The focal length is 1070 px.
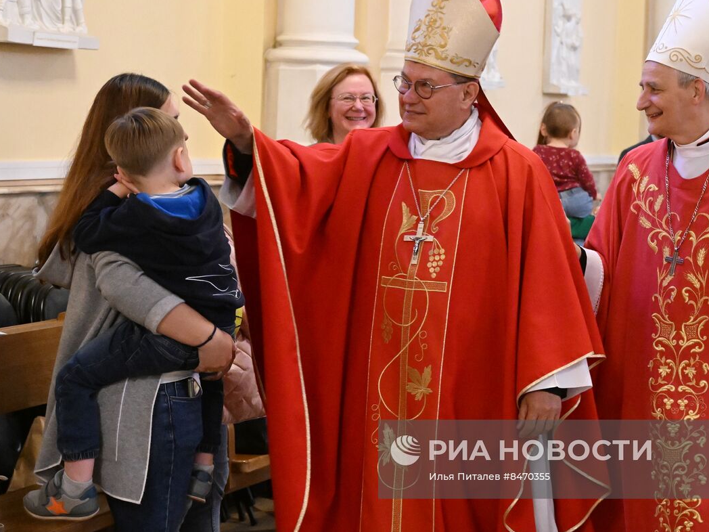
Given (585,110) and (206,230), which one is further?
(585,110)

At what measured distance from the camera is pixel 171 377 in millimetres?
2564

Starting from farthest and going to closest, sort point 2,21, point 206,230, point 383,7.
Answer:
point 383,7 > point 2,21 > point 206,230

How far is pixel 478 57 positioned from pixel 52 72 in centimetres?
260

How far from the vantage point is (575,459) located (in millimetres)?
2923

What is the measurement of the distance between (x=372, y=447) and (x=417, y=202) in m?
0.67

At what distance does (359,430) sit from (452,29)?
3.66ft

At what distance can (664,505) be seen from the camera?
9.95 ft

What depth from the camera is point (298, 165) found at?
9.37 feet

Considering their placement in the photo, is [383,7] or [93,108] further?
[383,7]

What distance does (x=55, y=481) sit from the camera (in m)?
2.65

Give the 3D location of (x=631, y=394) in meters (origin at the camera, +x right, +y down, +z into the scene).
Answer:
(0.81, 0.37, 3.09)

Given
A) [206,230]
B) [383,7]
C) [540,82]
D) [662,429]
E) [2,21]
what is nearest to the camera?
[206,230]

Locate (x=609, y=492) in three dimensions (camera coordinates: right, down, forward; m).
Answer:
(0.71, 0.63, 2.98)

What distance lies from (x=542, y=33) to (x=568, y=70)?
1.52 feet

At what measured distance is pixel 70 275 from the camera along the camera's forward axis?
2673 mm

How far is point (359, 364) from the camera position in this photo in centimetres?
292

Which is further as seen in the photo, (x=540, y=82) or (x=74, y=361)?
(x=540, y=82)

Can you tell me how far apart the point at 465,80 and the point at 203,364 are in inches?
40.3

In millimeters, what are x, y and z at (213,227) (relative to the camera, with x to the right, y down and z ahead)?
(-330, -91, 2507)

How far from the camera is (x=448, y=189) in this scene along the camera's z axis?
113 inches

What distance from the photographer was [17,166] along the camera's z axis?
4.69m

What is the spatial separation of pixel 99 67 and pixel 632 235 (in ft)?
9.61
